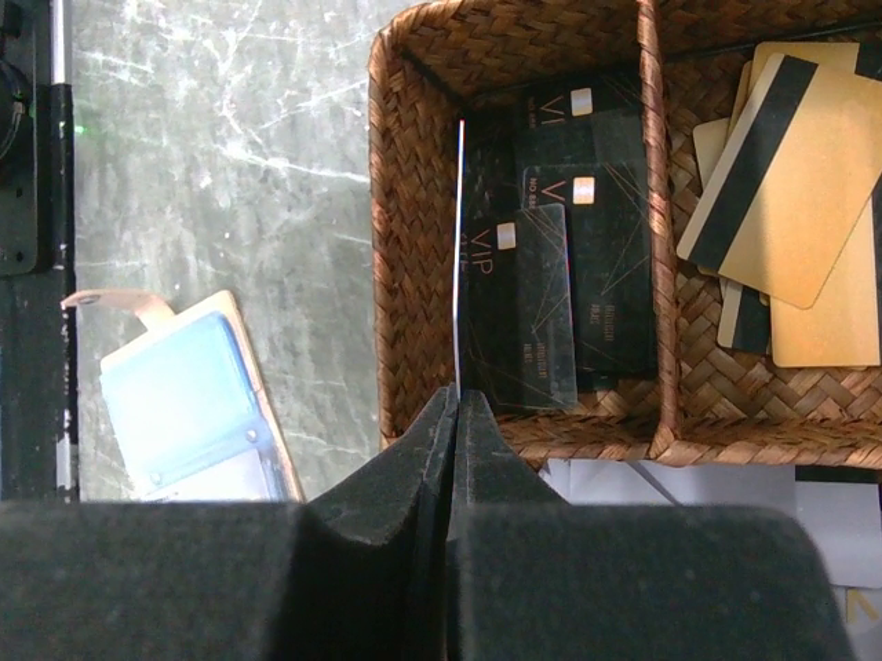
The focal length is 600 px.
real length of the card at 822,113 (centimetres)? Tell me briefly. Measured along its longest side, the card at 822,113 is about 8.5 cm.
